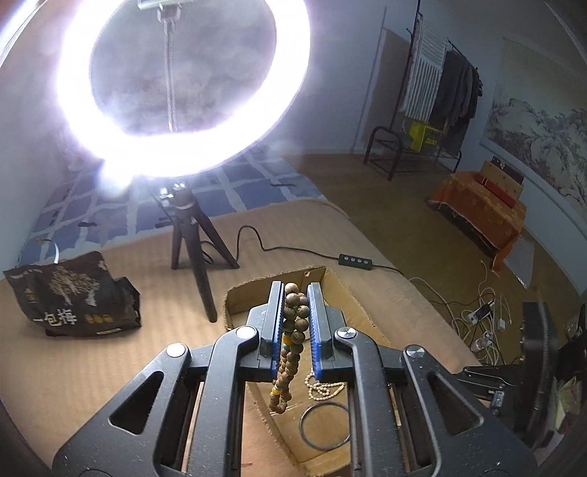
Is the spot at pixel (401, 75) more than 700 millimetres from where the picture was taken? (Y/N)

Y

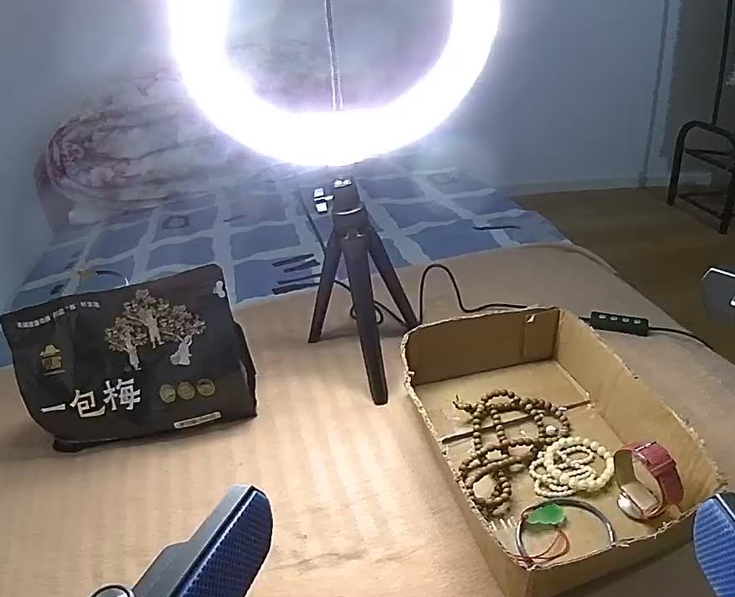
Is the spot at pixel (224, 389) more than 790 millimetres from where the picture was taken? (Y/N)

N

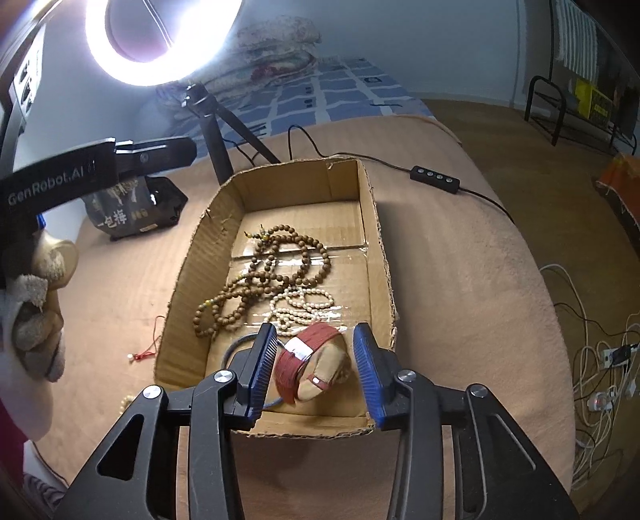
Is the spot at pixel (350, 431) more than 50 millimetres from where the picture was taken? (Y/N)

Y

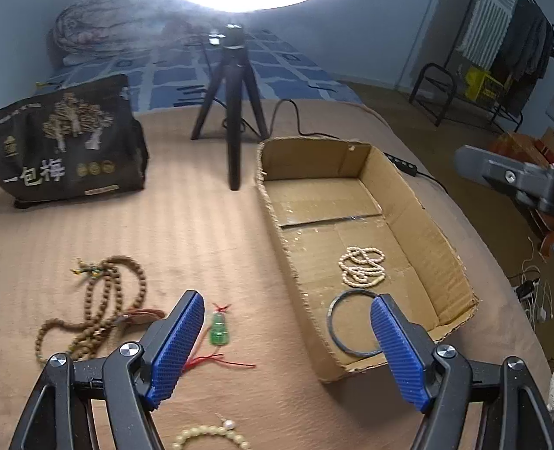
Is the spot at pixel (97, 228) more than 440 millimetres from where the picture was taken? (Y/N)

N

